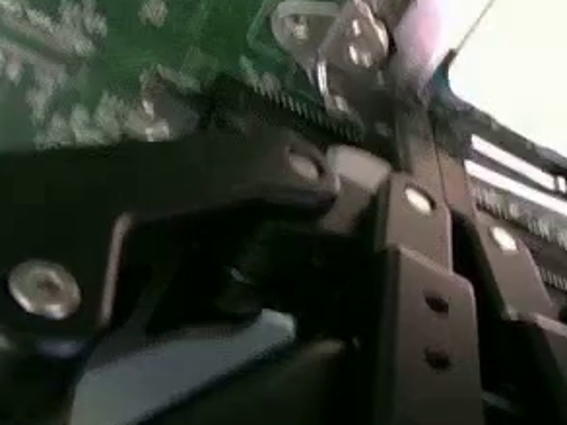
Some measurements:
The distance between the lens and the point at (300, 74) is 15.6 cm.
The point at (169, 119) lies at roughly 15.1 cm from the camera.
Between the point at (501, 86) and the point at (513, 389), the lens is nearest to the point at (513, 389).
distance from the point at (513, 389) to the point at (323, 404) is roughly 2.8 cm
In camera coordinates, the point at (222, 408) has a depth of 7.4 cm.
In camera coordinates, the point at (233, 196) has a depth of 10.0 cm.
